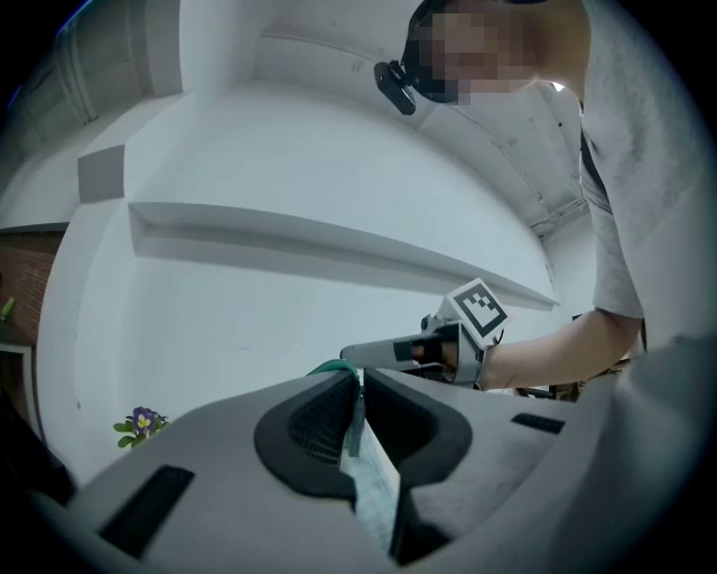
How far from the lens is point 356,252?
77.9 centimetres

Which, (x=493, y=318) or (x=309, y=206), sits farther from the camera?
(x=309, y=206)

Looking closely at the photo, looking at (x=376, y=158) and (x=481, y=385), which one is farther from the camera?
(x=376, y=158)

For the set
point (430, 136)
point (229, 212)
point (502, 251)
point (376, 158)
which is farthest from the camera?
point (430, 136)

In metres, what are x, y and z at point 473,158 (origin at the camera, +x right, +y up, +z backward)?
(1.495, 1.652, -1.626)

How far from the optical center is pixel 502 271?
1047 mm

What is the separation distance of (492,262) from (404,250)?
2.545ft

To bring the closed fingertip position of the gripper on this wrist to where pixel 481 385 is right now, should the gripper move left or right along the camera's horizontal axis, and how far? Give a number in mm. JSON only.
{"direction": "right", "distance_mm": 135}

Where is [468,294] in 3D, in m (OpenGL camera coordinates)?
(0.124, -0.009, -0.170)

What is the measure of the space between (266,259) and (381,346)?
2.019 feet

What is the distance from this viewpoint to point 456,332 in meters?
0.150

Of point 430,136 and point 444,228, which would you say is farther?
point 430,136

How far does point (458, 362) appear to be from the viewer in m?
0.134

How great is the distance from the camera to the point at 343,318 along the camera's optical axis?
0.662 meters

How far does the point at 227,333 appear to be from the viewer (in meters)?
0.490

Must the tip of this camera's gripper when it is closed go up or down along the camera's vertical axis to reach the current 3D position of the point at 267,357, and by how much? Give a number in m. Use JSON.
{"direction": "down", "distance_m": 0.191}

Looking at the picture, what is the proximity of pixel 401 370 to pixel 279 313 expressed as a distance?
0.536m

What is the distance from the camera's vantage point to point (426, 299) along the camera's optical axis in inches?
33.76

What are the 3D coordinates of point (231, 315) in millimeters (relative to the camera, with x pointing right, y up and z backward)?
(-444, -104, -511)

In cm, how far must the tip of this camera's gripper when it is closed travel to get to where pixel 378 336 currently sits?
61.0

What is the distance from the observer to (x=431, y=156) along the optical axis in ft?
4.095

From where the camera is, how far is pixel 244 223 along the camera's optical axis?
55.1cm

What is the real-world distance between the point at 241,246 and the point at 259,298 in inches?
9.17

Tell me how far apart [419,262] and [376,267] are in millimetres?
254

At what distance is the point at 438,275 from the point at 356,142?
3.123 feet

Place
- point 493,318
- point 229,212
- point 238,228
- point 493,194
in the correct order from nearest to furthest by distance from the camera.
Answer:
point 493,318, point 229,212, point 238,228, point 493,194

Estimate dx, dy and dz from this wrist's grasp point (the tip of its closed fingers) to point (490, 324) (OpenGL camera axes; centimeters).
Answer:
(13.0, 1.3, -3.8)
